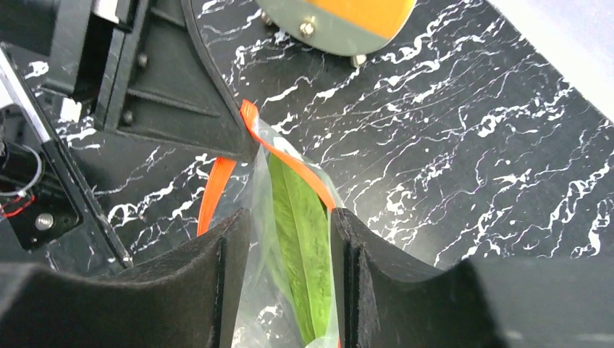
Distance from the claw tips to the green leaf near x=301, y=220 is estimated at 0.154 meters.
